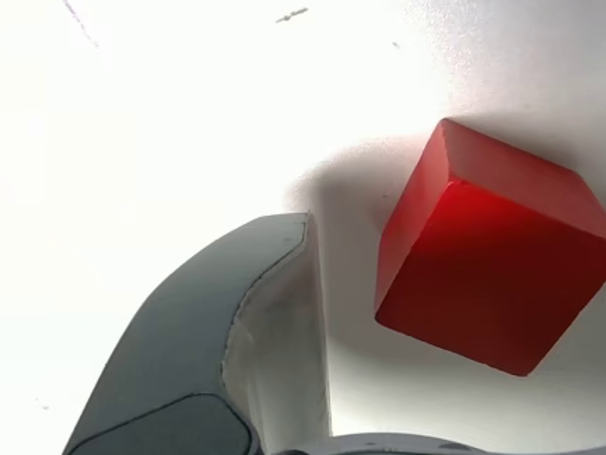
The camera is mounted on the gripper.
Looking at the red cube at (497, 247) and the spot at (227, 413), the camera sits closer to the spot at (227, 413).
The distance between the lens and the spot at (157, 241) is 6.9 inches.
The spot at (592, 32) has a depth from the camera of 5.0 inches.
